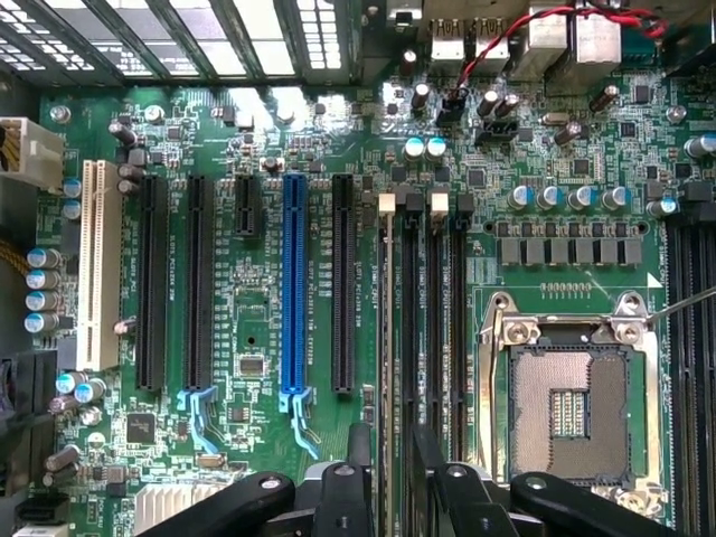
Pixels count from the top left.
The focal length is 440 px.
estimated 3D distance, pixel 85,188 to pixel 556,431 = 8.6in.
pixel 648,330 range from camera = 7.3in.
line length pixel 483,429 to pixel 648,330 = 3.2in.
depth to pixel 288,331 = 7.2in.
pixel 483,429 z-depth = 7.3in.
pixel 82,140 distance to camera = 7.6in.
